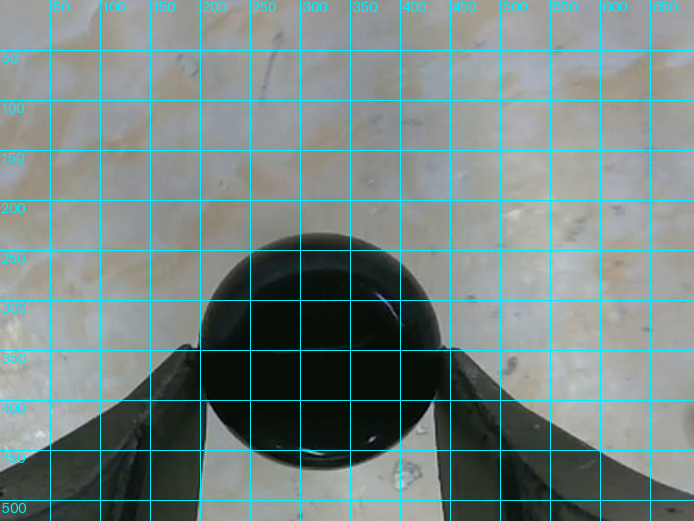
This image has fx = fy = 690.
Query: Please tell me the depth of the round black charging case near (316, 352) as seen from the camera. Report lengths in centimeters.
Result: 13.1 centimeters
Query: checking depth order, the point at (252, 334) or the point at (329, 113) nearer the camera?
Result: the point at (252, 334)
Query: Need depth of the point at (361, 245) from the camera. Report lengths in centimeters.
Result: 13.5 centimeters
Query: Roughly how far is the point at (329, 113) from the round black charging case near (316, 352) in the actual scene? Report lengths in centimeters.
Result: 8.0 centimeters
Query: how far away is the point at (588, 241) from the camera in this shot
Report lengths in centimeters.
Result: 19.5 centimeters
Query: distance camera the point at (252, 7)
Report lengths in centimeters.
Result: 18.2 centimeters
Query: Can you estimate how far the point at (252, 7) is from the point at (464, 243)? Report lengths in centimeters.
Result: 8.6 centimeters
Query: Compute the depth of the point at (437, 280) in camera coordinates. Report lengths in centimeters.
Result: 19.3 centimeters
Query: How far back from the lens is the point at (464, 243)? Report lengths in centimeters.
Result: 19.2 centimeters
